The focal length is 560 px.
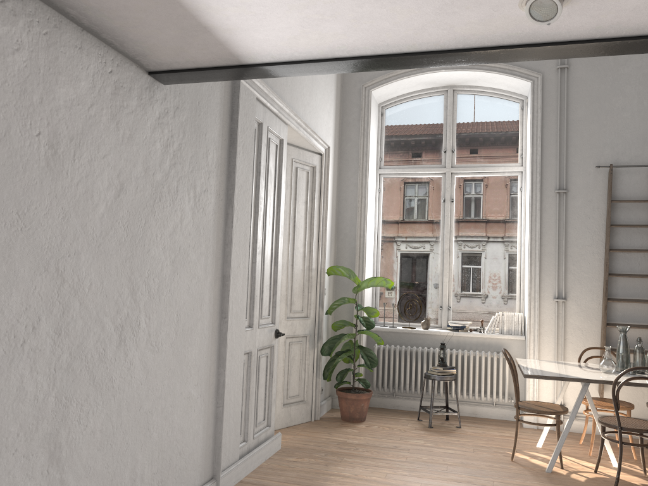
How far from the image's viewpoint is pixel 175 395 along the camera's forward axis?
10.4 feet

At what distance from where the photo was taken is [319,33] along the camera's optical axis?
2340 millimetres

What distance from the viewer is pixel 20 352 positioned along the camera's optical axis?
2097 millimetres

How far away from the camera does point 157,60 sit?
269 centimetres

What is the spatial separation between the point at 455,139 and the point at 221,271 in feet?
13.6

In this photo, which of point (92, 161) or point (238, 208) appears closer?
point (92, 161)

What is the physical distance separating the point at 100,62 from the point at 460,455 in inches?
162

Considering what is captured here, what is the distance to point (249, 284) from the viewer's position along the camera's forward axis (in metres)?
4.27

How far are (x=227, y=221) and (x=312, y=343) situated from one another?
2459mm

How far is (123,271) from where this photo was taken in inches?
106

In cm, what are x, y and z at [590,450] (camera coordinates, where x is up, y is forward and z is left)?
(-180, 499, -237)

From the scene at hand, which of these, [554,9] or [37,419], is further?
[37,419]

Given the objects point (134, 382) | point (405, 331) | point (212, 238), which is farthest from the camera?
point (405, 331)

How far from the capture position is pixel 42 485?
222 centimetres

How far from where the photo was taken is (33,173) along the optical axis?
214 centimetres

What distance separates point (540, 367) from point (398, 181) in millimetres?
2999

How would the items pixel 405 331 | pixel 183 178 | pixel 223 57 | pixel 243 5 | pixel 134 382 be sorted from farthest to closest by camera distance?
pixel 405 331 → pixel 183 178 → pixel 134 382 → pixel 223 57 → pixel 243 5

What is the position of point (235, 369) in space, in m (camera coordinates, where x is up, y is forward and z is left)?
(-0.86, 3.96, 0.62)

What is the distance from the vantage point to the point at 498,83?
6550mm

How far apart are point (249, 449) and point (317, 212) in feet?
8.49

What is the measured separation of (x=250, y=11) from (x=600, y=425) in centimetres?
438

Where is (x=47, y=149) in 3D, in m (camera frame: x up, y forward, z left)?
(0.39, 2.21, 1.09)

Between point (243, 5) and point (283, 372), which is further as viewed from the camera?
point (283, 372)
